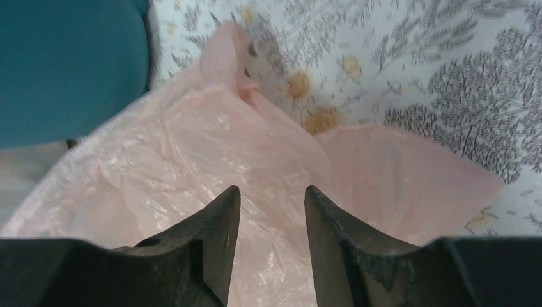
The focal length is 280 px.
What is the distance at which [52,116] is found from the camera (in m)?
0.26

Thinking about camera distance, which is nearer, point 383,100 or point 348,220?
point 348,220

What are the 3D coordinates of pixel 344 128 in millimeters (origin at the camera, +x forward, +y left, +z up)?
(211, -54, 22)

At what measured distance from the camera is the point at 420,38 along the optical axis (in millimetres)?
173

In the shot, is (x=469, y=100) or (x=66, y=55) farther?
(x=66, y=55)

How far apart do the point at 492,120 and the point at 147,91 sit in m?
0.35

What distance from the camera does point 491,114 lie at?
16.0 centimetres

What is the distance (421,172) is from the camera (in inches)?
7.22

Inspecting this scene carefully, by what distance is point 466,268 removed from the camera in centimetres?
3.1

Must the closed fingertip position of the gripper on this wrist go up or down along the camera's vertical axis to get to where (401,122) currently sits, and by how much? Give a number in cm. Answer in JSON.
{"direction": "up", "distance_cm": 4.2}

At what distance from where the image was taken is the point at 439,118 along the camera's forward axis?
6.91 inches

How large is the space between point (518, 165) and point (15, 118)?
1.211 feet

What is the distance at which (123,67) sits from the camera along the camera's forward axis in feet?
0.93

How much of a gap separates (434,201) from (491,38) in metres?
0.10

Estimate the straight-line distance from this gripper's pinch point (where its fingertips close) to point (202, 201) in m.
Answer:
0.11

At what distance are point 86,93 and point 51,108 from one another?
32 millimetres

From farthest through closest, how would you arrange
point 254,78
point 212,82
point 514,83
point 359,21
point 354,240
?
point 254,78
point 212,82
point 359,21
point 514,83
point 354,240

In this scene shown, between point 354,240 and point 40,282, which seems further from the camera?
point 354,240

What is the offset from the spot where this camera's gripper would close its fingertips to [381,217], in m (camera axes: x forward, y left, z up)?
(0.049, -0.079, -0.026)

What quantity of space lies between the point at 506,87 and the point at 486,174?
0.05m

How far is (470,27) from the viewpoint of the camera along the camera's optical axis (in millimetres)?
159

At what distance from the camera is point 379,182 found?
0.651 ft

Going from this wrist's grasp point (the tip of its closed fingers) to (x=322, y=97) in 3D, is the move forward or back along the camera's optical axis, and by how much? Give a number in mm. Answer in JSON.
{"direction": "forward", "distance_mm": 68}

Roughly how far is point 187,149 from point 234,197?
0.12 m

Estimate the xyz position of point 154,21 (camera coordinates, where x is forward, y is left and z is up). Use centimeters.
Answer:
(31.5, 13.6, 15.5)

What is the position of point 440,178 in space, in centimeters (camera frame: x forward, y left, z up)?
(17.8, -10.8, -1.4)

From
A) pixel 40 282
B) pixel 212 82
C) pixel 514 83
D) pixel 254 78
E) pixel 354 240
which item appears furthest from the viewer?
pixel 254 78
